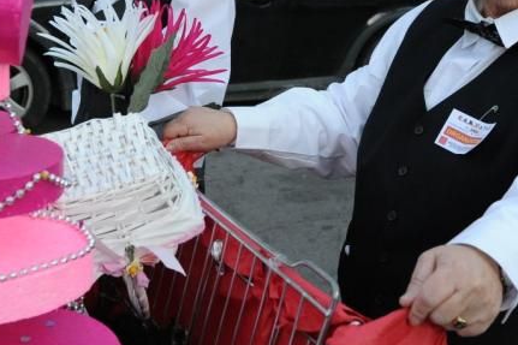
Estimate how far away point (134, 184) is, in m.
1.37
